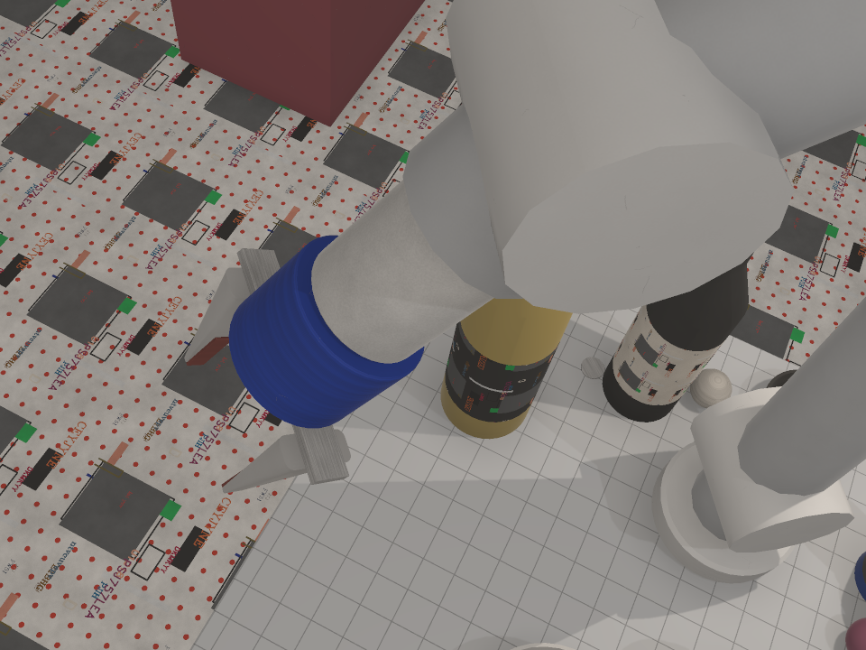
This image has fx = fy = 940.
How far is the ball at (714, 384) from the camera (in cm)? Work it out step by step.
Actual span ≈ 3.9 cm
Endpoints: (691, 395), (728, 378)
Span in pixels = sqrt((728 - 691)^2 + (395 - 378)^2) = 41 px
Distance = focal length * actual span / span in pixels = 940 * 3.9 / 41 = 89.4 cm
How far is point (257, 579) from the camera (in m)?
0.812
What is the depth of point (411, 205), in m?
0.358
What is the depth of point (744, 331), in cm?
201.3
